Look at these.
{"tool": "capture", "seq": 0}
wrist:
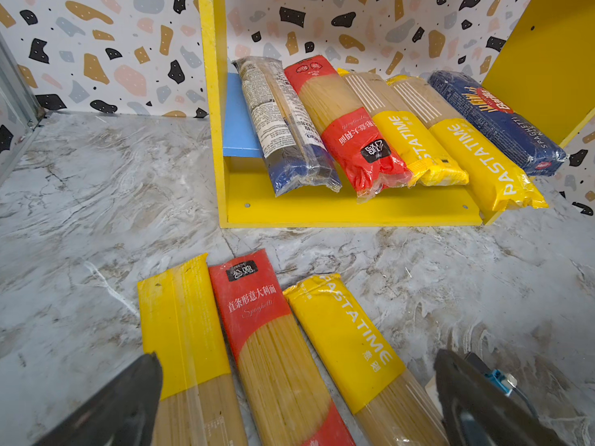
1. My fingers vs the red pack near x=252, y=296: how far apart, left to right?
left by 0.055 m
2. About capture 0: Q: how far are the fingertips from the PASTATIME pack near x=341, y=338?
0.251 m
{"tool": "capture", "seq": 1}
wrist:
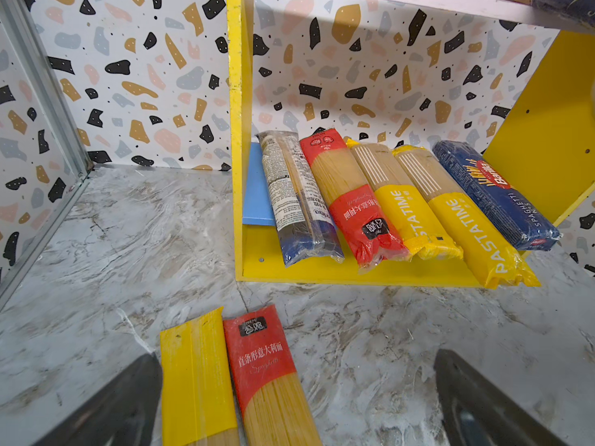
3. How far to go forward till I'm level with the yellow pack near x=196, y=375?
0.163 m
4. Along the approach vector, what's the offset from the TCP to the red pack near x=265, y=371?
0.171 m
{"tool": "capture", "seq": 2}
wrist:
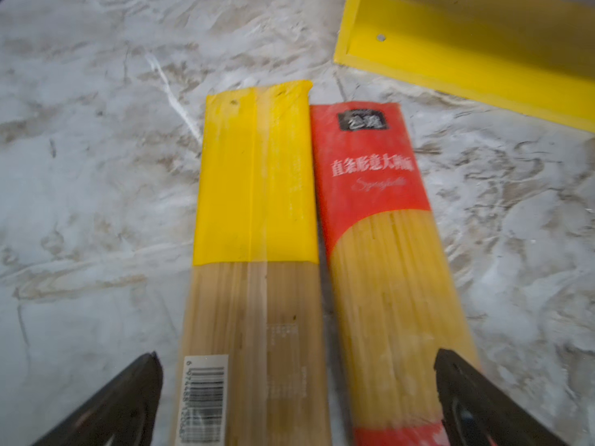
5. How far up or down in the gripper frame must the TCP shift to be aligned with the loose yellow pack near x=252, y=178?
up by 0.025 m
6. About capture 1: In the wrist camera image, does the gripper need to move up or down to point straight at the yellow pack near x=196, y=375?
down
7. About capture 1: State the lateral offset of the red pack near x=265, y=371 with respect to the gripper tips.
left by 0.042 m
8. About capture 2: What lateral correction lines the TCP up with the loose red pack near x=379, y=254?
right by 0.052 m
